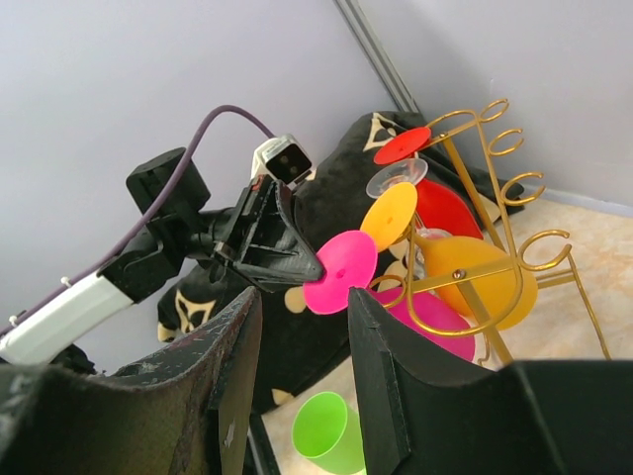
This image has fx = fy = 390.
Operator: How far is point (538, 333) from me, looking through this camera (inches)?
Robot: 22.1 inches
Operator: Which has the lower depth value, point (282, 112) or point (370, 267)?
Robot: point (370, 267)
Operator: What distance is point (494, 307) from the camera at (inches)?
Robot: 11.6 inches
Operator: Can you tell how far point (350, 246) is from the camera (inches)?
Robot: 12.4 inches
Operator: I want to know how far point (172, 310) is from the camera. Answer in inches.
Robot: 31.2 inches
Operator: depth of point (232, 125)
Answer in inches.
Robot: 31.3 inches
